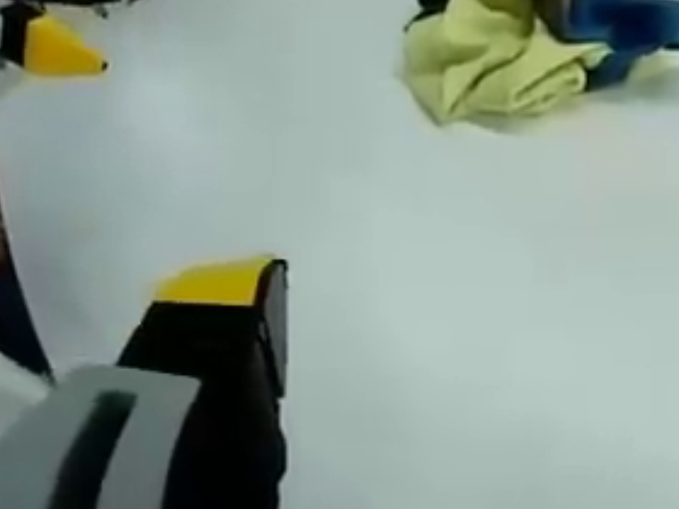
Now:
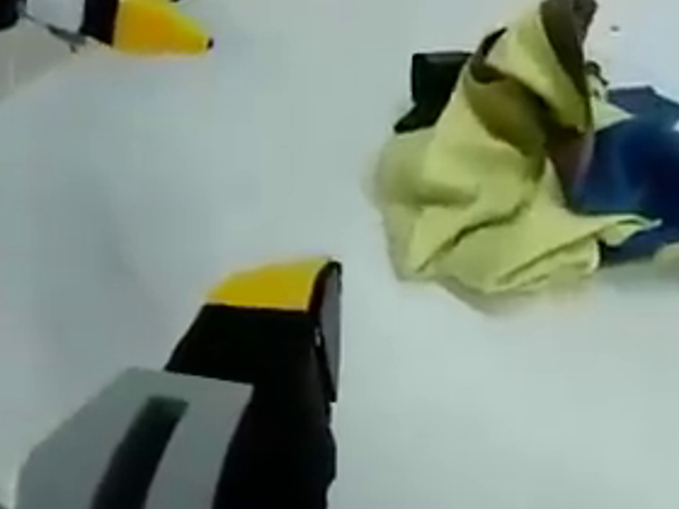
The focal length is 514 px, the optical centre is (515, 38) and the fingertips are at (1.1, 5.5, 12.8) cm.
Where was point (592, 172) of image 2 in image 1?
[571, 17]
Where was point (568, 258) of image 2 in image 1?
[563, 76]
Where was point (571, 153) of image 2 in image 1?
[554, 6]
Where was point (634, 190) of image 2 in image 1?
[602, 27]
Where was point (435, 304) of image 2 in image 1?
[462, 136]
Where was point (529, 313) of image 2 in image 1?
[537, 130]
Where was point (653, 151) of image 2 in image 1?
[613, 3]
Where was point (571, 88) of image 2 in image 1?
out of view
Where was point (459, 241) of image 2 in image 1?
[480, 81]
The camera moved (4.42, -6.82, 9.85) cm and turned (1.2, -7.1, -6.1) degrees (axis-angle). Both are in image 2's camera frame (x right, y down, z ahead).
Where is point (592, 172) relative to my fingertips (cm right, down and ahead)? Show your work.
Same point in image 1: (571, 17)
Lens distortion: small
Corrected for the turn = (571, 17) rotated by (-1.2, 7.1, 6.1) degrees = (638, 37)
Shift in y = 37 - 172 = -135 px
Pixels from centre = 37 - 38 = -1 px
Depth = (focal length * move down - pixels from centre * move ahead) / shift = (514 * (-6.82) - (-1) * 9.85) / (-135) = (-3505.48 - (-9.85)) / (-135) = -3495.63 / (-135) = 25.9 cm
Right of the camera ≈ 4.0 cm
Down from the camera ≈ 7.0 cm
From the fingertips = (right, down, depth) - fingertips = (4.0, 7.0, 25.9) - (1.1, 5.5, 12.8) = (2.9, 1.5, 13.1) cm
Between the fingers? no
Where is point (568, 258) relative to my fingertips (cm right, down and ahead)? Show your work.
Same point in image 1: (563, 76)
Lens distortion: too large to triangulate
Estimated depth ≈ 23.1 cm
Right of the camera ≈ 2.6 cm
Down from the camera ≈ 10.6 cm
From the fingertips = (right, down, depth) - fingertips = (2.6, 10.6, 23.1) - (1.1, 5.5, 12.8) = (1.5, 5.1, 10.3) cm
Between the fingers? no
